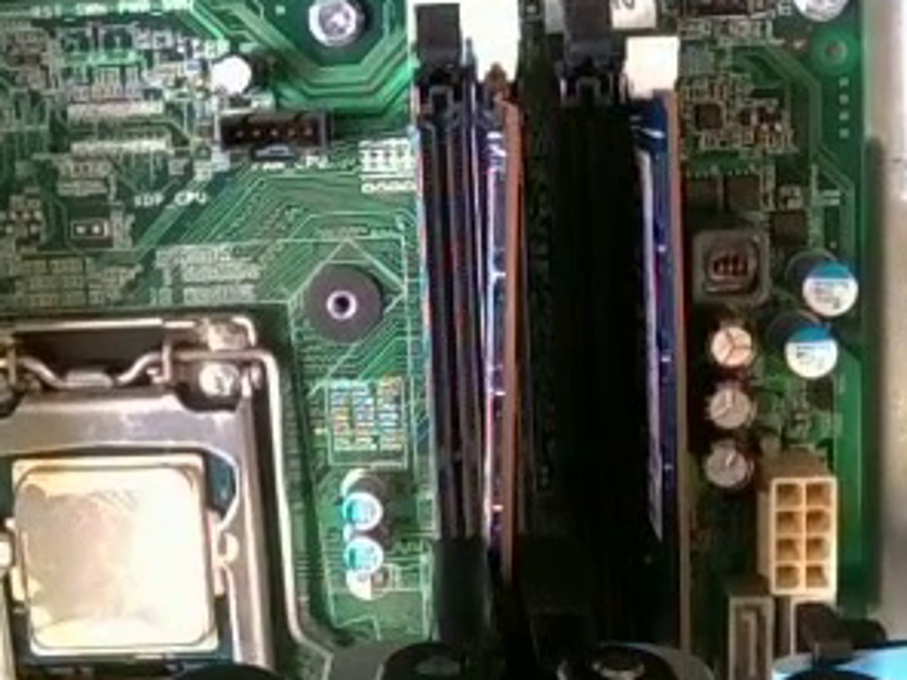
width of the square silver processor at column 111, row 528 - 3 cm
